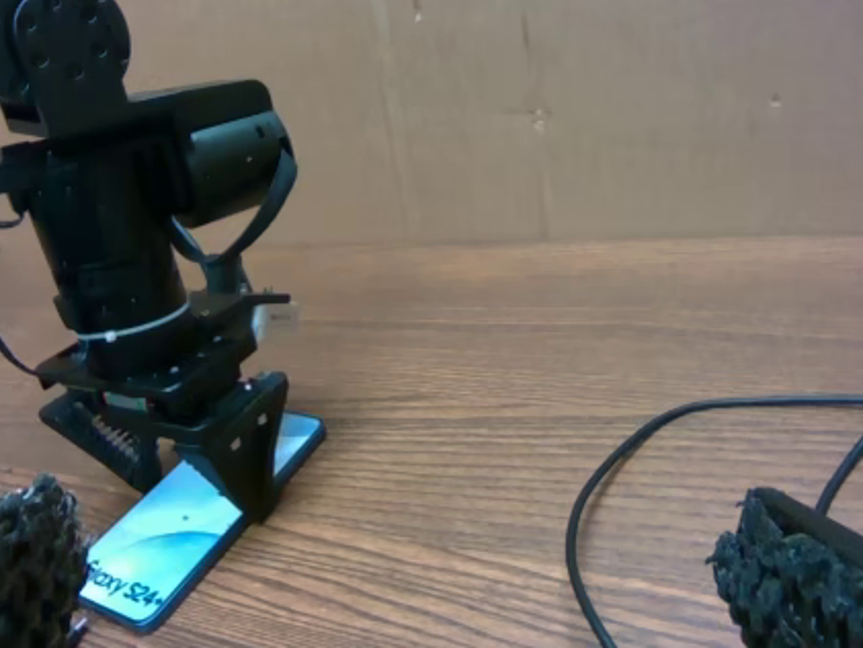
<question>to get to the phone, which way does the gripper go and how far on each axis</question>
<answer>left by 13.5 centimetres, down by 20.7 centimetres and forward by 19.4 centimetres</answer>
